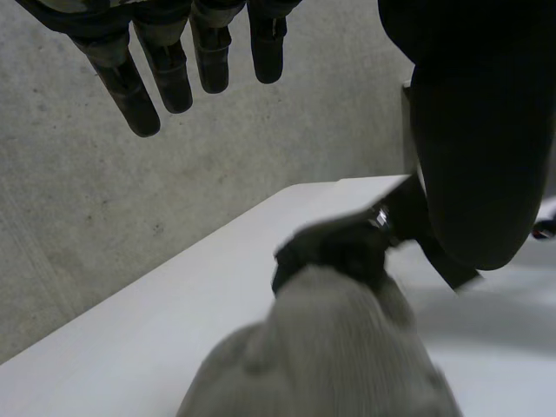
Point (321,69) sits 1.16 m from the camera.
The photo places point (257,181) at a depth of 0.94 m.
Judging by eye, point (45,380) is 0.45 m from the camera.
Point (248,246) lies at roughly 0.67 m from the camera.
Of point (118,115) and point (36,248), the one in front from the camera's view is point (36,248).
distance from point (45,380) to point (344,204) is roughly 0.58 m
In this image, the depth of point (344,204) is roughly 0.73 m.
